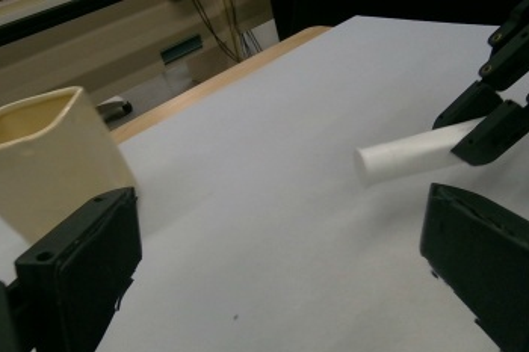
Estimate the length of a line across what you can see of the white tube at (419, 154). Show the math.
Real size: about 2.3 cm
Edge pixels: (415, 135), (424, 171)
Size in the image = sqrt((424 - 415)^2 + (171 - 135)^2) = 37 px
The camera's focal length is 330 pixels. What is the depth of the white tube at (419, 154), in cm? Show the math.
Depth = focal length * real size / size in the image = 330 * 2.3 / 37 = 20.5 cm
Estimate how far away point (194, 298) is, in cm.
21.8
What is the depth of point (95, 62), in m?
1.276
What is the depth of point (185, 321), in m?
0.207
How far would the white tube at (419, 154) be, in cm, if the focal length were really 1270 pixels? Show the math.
Depth = focal length * real size / size in the image = 1270 * 2.3 / 37 = 78.9 cm
